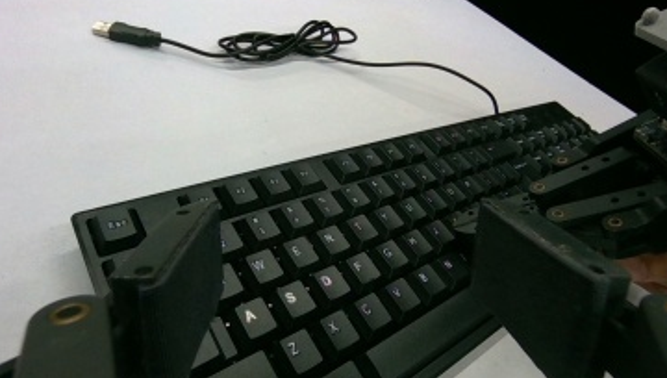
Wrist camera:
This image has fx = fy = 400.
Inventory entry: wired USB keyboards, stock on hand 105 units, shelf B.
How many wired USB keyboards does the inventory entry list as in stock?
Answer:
The entry lists 105 units in stock.
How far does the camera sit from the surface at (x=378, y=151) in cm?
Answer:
25.0
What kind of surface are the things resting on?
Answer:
A plain white tabletop.
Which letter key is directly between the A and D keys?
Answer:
The S key is between the A and D keys.
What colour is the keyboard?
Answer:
The keyboard is black.
